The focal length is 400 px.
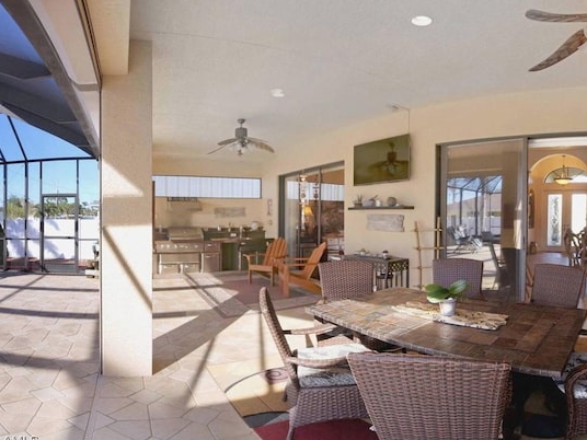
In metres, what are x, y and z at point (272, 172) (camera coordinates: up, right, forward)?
(1.15, -0.51, 9.72)

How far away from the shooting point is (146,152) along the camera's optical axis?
3.14 metres

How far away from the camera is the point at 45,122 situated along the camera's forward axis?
5.32 meters

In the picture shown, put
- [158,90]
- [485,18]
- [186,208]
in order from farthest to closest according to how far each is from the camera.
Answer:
[186,208] > [158,90] > [485,18]

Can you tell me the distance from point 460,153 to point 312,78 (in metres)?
2.27

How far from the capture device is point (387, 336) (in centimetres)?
210

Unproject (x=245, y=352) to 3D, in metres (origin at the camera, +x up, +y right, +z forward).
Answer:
(-1.21, -0.43, 3.66)

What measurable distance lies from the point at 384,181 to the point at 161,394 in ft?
13.3

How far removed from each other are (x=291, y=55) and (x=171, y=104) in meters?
2.27

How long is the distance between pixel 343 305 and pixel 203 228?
7.48 meters

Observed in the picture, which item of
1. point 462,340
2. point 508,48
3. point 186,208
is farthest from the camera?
point 186,208

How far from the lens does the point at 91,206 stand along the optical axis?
737cm

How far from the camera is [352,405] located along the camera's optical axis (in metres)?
2.17

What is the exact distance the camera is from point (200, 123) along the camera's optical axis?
6273mm

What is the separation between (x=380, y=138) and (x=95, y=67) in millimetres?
4055

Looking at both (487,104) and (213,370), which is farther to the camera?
(487,104)

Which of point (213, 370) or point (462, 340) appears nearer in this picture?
point (462, 340)

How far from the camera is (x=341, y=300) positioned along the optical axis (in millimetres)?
3070

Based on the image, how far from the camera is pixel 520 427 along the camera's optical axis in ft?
7.25

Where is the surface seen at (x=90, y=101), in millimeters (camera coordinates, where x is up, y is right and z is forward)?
(957, -1630, 3308)

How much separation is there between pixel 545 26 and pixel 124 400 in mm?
4028

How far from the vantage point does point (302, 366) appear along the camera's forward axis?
209 centimetres

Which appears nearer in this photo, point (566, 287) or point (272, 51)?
point (566, 287)
